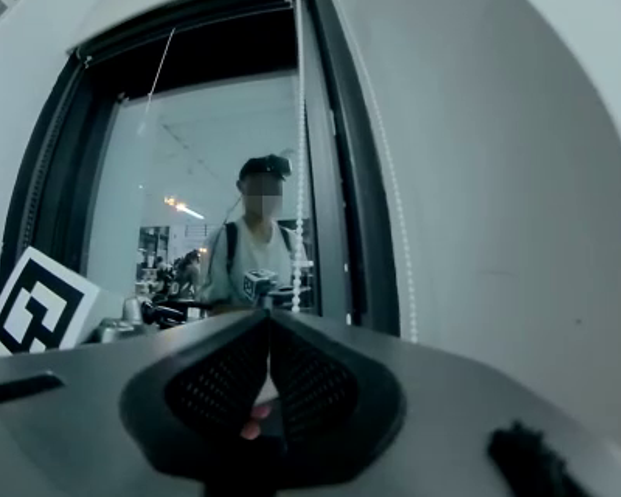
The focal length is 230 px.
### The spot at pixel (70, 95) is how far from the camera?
34.2 centimetres

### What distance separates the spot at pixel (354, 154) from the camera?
27.0 centimetres

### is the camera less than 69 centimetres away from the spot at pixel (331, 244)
yes

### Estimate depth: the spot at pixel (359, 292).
28.2 centimetres

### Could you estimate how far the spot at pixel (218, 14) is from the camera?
33.9 centimetres

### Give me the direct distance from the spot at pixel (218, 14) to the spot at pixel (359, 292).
63.5 centimetres

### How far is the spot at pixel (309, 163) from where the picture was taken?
31.7 centimetres

